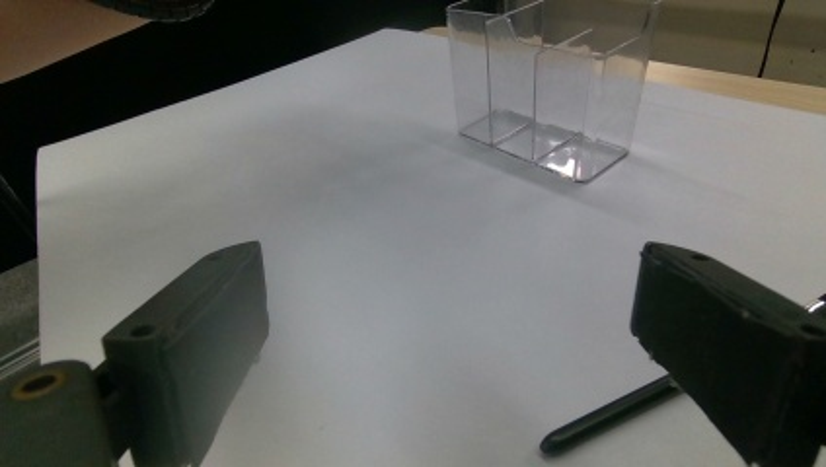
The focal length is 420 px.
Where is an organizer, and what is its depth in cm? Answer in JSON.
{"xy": [548, 57], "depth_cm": 25.1}
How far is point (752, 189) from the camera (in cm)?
25.3
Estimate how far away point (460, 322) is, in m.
0.210
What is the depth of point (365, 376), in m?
0.195
